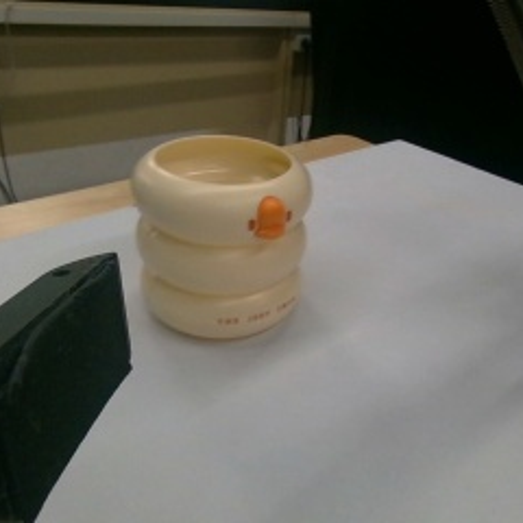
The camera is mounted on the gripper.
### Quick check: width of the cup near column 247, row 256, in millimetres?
roughly 98 millimetres

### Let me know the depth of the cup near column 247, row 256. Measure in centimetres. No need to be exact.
roughly 26 centimetres

